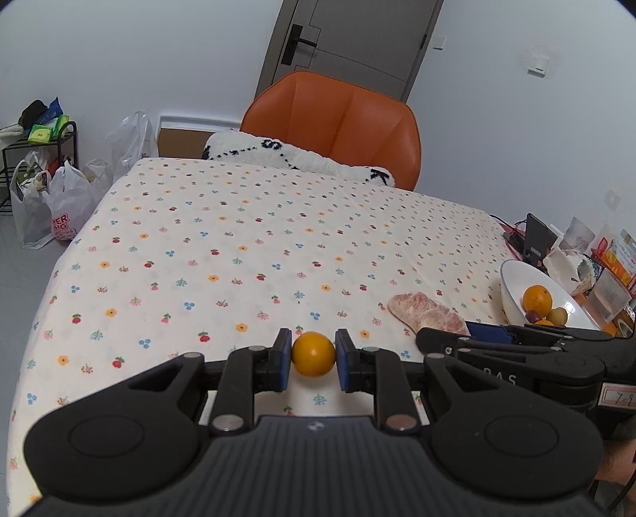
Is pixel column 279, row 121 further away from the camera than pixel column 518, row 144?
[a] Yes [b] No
b

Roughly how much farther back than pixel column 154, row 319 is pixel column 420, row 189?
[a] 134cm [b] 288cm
a

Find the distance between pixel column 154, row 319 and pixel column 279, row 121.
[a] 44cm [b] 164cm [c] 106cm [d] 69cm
d

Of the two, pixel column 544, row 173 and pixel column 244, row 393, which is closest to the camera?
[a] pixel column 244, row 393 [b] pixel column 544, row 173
a

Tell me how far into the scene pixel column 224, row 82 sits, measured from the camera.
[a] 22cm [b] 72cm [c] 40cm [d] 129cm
d

